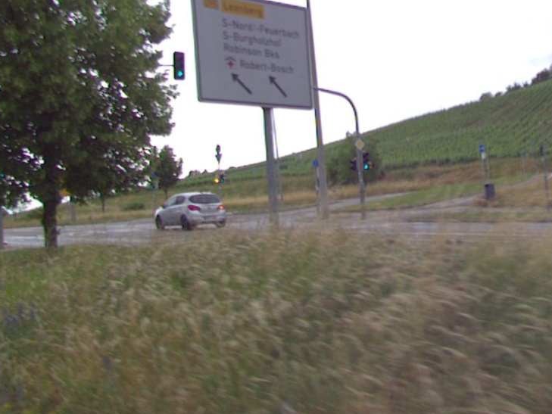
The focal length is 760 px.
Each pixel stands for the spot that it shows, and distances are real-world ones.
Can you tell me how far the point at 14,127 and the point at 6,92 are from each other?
1124mm

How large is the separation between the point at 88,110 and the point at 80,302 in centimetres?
877

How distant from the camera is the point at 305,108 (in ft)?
43.8

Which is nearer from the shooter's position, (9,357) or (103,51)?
(9,357)

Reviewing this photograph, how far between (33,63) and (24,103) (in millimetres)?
754

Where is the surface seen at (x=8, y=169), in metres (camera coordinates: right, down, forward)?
(-4.98, -0.71, 15.69)

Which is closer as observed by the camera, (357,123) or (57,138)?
(57,138)

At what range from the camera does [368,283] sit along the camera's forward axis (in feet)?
17.4

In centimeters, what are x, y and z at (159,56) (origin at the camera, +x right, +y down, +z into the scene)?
(-260, -342, 1835)

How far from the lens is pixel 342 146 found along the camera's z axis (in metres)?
72.7

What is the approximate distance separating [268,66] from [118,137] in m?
4.31

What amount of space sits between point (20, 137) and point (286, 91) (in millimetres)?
5477

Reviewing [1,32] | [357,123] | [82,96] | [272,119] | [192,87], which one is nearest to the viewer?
[192,87]

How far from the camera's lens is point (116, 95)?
17.0 metres

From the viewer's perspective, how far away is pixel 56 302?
766cm

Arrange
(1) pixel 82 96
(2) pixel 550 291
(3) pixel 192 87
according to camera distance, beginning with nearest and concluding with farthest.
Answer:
(2) pixel 550 291
(3) pixel 192 87
(1) pixel 82 96

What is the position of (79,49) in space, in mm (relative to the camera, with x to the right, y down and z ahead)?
(-3847, -3090, 16211)

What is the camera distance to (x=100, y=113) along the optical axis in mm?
16591

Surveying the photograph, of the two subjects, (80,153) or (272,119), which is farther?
(272,119)

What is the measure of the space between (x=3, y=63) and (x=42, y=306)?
26.7 feet

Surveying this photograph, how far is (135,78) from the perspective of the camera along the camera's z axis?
1692 centimetres

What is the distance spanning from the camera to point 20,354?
1503cm

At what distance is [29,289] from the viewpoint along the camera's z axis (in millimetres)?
9509
